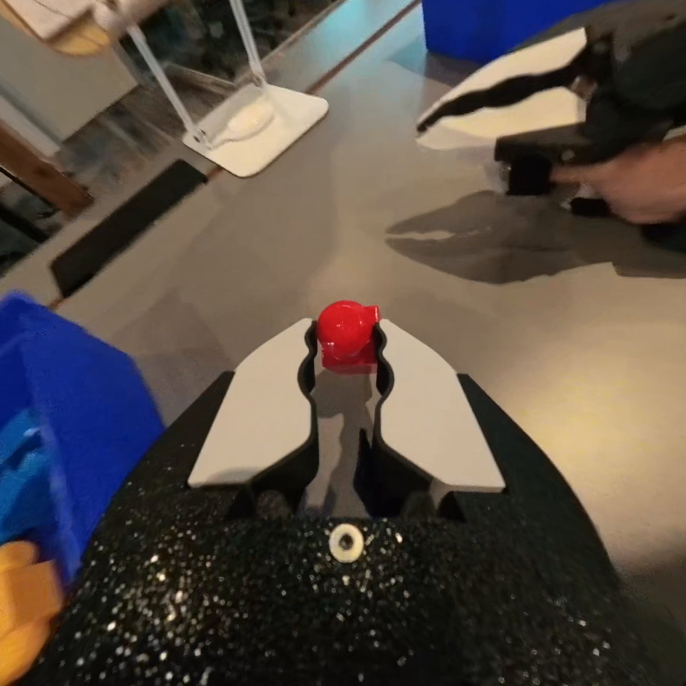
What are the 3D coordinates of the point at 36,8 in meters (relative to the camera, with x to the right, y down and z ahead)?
(-0.264, -0.289, 0.248)

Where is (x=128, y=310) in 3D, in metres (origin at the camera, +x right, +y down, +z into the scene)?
(-0.250, -0.038, 0.336)

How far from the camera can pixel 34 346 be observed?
0.187 meters

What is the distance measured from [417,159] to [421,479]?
1.134 feet

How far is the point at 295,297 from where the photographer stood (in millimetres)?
278

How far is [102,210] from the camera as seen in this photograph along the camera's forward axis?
45.5 centimetres

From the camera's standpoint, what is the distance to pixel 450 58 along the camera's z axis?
37.5cm

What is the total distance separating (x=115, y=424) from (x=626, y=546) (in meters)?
0.311

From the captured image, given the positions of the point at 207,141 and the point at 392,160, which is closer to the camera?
the point at 392,160

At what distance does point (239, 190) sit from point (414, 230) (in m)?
0.249

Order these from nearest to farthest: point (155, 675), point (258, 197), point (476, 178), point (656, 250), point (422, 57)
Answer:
1. point (155, 675)
2. point (656, 250)
3. point (476, 178)
4. point (258, 197)
5. point (422, 57)

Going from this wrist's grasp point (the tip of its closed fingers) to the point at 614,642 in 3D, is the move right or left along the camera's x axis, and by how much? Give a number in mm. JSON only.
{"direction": "right", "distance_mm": 39}

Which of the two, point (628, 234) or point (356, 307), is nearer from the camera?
point (356, 307)

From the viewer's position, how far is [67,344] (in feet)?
0.719

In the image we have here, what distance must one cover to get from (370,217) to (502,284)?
14.6cm

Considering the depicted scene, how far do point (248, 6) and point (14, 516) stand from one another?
3.658m

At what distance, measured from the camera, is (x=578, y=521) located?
5.7 cm

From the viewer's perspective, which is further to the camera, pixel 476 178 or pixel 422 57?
pixel 422 57

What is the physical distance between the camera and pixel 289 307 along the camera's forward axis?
0.902 ft

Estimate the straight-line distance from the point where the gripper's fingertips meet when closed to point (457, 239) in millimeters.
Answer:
173

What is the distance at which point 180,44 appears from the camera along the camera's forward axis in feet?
9.096

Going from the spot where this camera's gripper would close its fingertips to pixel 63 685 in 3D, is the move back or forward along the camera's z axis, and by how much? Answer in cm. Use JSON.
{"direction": "back", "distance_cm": 10.6}

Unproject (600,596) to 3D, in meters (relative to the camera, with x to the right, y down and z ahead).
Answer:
(0.042, 0.042, 0.047)

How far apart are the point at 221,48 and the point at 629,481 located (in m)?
3.526

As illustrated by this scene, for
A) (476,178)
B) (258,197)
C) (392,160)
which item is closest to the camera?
(476,178)

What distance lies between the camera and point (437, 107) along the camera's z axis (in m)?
0.187

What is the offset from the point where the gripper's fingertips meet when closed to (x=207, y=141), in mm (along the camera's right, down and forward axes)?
(-201, -289, 282)
